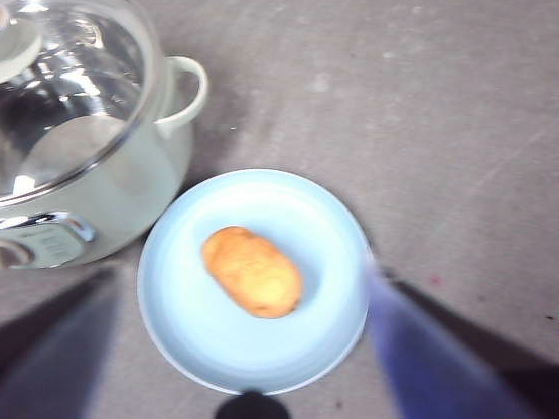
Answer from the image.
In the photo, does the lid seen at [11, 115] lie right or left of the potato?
Left.
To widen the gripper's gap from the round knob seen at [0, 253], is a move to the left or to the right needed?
Right.
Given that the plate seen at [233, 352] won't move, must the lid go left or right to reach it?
Right.
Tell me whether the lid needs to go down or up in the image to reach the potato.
Down.
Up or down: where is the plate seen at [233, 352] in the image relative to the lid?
Down.
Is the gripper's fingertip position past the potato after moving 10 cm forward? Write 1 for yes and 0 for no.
0
